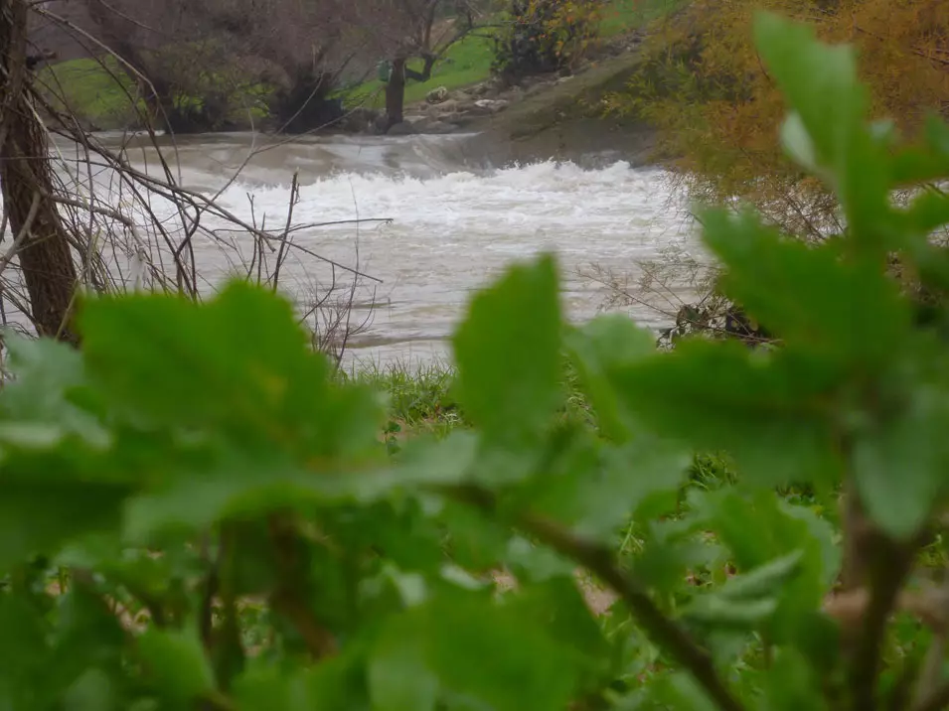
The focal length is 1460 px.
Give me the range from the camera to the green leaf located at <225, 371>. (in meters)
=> 0.322m
